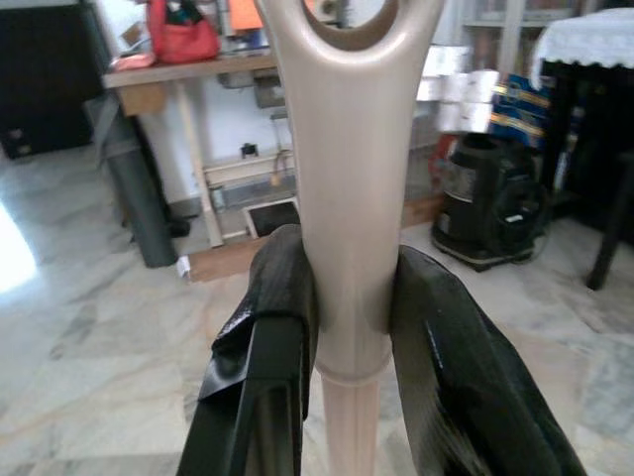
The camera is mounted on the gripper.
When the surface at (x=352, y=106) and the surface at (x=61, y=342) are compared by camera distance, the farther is the surface at (x=61, y=342).
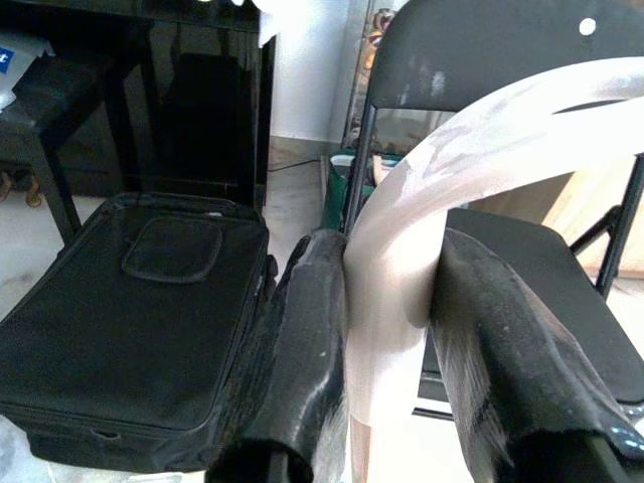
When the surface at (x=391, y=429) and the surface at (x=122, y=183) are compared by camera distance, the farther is the surface at (x=122, y=183).
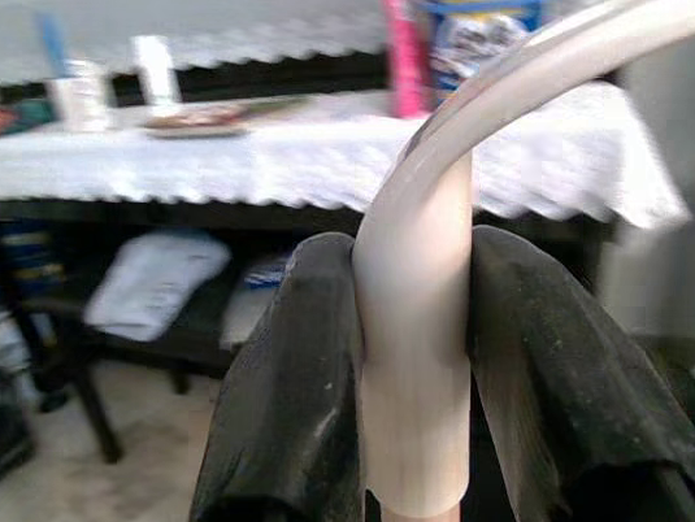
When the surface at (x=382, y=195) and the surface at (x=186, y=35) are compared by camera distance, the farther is the surface at (x=186, y=35).
